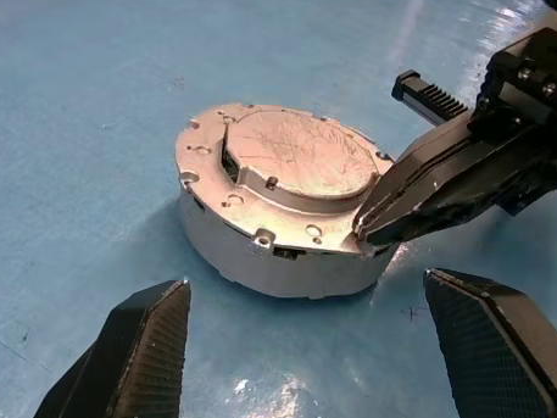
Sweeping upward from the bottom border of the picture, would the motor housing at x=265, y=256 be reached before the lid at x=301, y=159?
yes
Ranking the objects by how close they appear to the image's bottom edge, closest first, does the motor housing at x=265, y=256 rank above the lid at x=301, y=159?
yes
